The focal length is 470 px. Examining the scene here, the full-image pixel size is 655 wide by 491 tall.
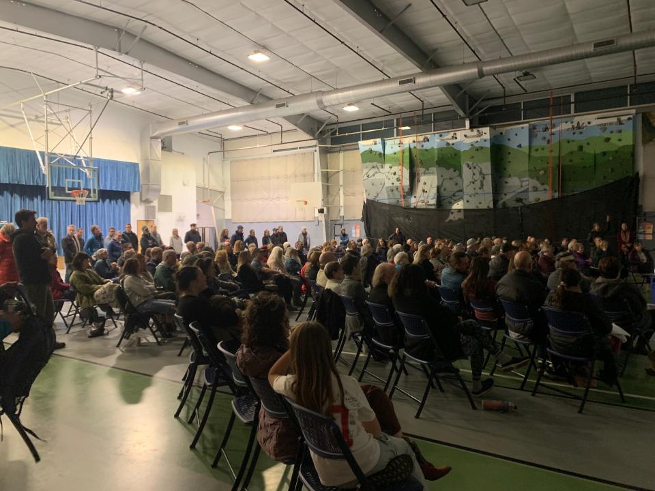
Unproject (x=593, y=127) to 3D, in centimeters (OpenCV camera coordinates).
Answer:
(699, -309, 1223)

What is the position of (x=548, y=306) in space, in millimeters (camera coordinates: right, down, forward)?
(1782, 493, 3756)

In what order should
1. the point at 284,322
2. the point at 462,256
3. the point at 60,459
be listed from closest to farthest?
1. the point at 284,322
2. the point at 60,459
3. the point at 462,256

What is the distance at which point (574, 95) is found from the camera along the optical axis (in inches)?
506

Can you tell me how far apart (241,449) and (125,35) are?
8.99 m

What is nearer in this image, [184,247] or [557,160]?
[557,160]

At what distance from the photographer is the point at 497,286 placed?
14.4ft

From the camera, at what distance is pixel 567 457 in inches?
110

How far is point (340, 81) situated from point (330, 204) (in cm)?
578

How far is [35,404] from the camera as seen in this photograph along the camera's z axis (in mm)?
3736

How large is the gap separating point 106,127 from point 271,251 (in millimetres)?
8364

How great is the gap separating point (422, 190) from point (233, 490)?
42.7 ft

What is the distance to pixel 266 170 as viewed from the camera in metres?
18.5

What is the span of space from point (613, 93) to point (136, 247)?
12939 millimetres

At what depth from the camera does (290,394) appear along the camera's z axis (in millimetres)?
1838

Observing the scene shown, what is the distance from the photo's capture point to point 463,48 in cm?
1021

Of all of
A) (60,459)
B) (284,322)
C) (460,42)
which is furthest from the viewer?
(460,42)

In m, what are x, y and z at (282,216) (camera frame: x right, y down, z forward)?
(-1.74, -1.13, 18.16)

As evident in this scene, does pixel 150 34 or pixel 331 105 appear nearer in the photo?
pixel 150 34

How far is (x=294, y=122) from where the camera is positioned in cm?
1579

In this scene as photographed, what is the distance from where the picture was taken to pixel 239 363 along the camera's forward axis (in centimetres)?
234

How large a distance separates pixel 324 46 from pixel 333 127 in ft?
22.7

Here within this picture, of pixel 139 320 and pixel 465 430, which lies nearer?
pixel 465 430
